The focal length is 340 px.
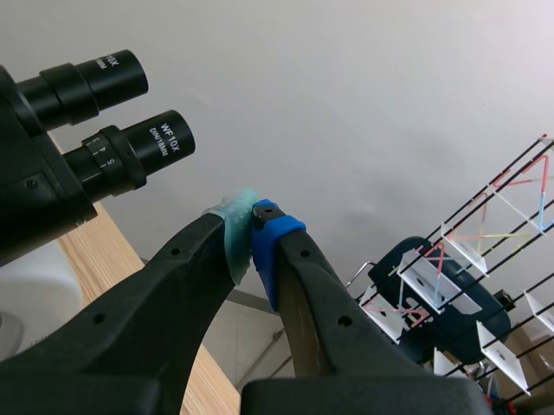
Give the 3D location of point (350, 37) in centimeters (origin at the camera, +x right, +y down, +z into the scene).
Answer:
(18.3, -45.6, 91.0)

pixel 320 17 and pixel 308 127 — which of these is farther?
pixel 308 127

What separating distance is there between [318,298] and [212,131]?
1.037 m

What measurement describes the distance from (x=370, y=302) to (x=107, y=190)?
0.974 m

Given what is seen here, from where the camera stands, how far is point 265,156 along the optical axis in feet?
3.680

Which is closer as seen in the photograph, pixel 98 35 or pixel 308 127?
pixel 98 35

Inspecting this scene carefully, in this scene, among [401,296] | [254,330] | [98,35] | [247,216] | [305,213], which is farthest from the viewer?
[254,330]

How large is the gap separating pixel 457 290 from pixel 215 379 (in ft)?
2.288

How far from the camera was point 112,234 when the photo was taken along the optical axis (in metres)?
0.556

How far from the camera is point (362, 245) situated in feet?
4.633

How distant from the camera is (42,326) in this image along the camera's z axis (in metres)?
0.233

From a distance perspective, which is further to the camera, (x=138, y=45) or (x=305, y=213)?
(x=305, y=213)

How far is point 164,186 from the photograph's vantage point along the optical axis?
1164mm

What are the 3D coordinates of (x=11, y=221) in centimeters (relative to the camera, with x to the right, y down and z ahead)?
(-11.7, 0.7, 14.5)

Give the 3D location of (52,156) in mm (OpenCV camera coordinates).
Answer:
(-105, -22, 153)

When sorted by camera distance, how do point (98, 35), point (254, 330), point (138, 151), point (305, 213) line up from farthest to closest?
point (254, 330)
point (305, 213)
point (98, 35)
point (138, 151)

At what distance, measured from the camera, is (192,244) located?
93mm

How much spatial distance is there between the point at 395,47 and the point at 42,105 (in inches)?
38.01

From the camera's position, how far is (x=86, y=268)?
0.489 metres

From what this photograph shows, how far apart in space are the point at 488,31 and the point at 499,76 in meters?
0.149

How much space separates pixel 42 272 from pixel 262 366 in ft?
4.740

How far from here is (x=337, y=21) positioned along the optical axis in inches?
34.74

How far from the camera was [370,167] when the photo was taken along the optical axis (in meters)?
1.176
